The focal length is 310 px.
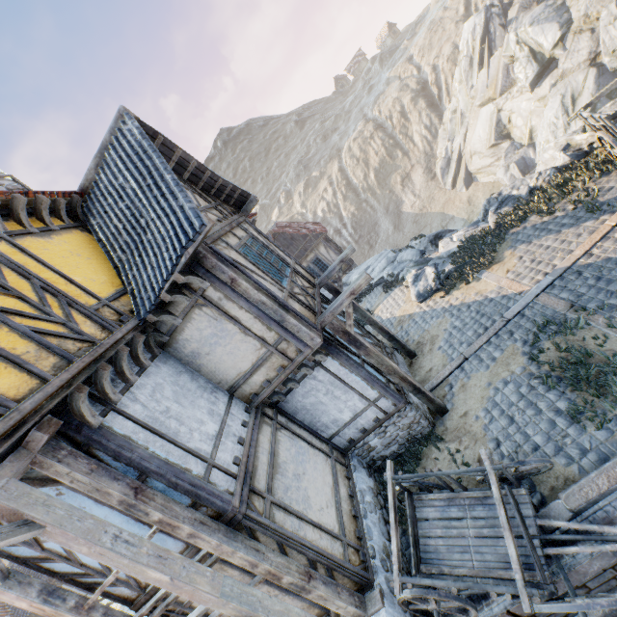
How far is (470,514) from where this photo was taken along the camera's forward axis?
5219 millimetres

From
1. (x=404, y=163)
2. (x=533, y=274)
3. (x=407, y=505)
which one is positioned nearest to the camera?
(x=407, y=505)

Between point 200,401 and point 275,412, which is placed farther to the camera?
point 275,412

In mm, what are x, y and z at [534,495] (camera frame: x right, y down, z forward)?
(3876, 3198, 5289)

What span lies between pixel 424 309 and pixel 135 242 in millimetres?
9482

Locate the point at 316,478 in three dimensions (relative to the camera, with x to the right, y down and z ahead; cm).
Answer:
(18, 368, 666)

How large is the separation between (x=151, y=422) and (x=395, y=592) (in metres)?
4.47

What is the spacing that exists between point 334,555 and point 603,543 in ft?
12.9

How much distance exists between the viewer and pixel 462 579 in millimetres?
4832

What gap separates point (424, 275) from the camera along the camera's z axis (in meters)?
12.0

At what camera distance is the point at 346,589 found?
527 cm

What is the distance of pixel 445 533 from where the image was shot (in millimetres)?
5301

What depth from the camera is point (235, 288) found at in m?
5.92

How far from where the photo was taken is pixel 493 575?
4.60 metres

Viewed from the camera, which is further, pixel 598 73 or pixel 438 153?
pixel 438 153

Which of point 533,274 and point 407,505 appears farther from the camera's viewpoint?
point 533,274

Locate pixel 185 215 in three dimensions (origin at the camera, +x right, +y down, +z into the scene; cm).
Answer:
(-210, -159, 527)

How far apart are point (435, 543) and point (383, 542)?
4.26 feet

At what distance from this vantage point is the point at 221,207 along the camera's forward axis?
27.8ft

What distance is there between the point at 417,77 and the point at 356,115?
18.9m

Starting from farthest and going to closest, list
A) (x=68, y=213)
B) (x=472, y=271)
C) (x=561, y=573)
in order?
(x=472, y=271), (x=68, y=213), (x=561, y=573)

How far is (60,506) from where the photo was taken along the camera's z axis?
3.52 meters

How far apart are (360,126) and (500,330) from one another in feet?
204
